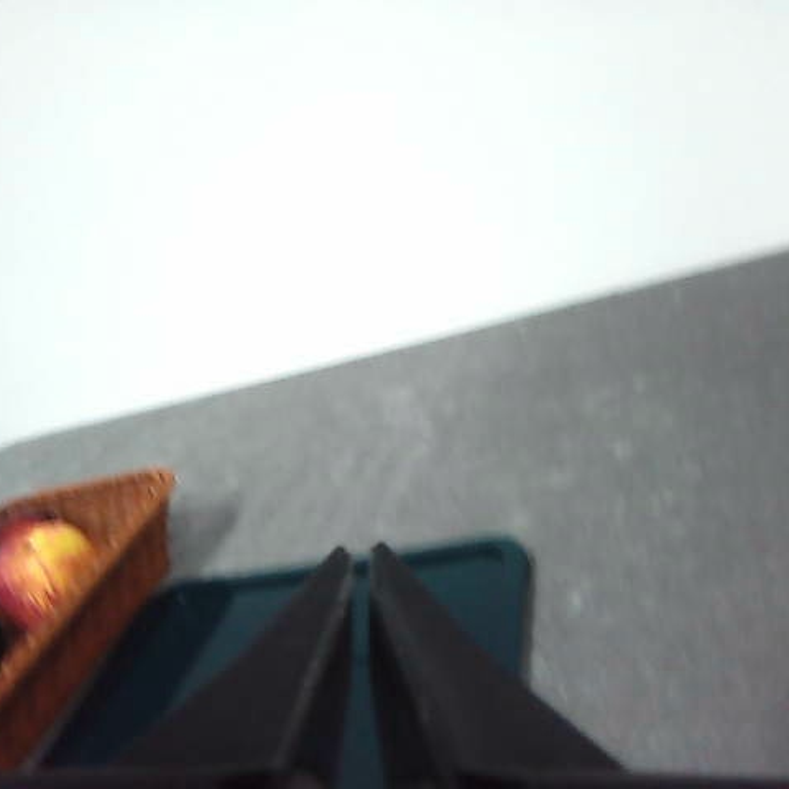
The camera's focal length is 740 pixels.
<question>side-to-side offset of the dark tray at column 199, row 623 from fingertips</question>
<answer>0.101 meters to the left.</answer>
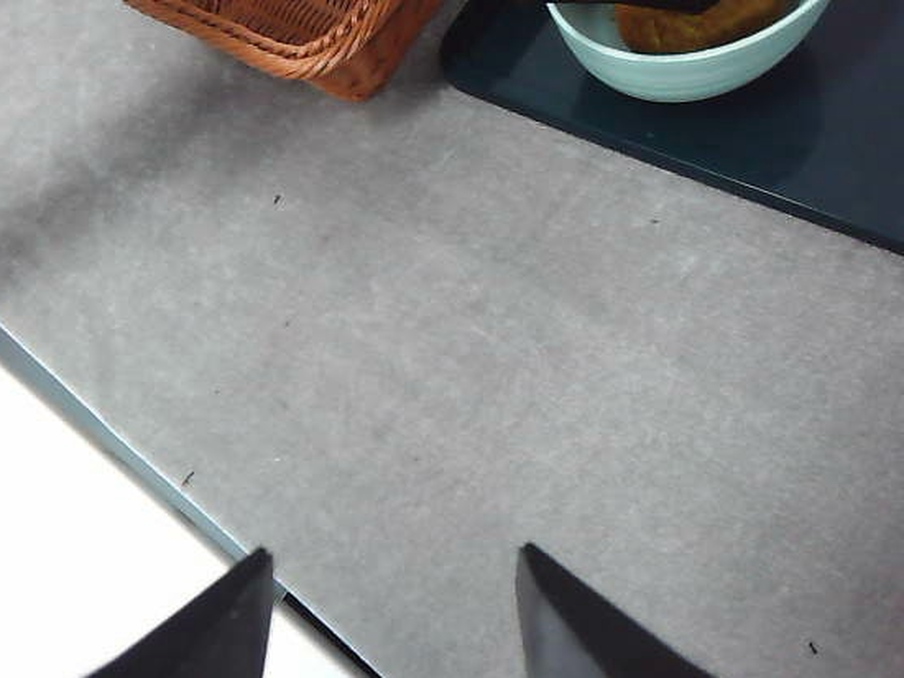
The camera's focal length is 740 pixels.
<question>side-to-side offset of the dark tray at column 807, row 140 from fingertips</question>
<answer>0.173 meters to the right.</answer>
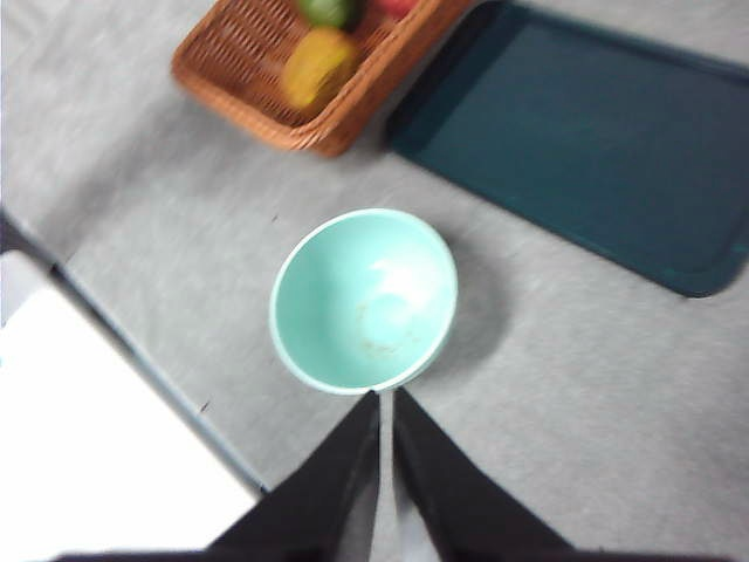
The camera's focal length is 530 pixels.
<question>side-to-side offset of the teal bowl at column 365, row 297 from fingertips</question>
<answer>0.013 meters to the left.</answer>
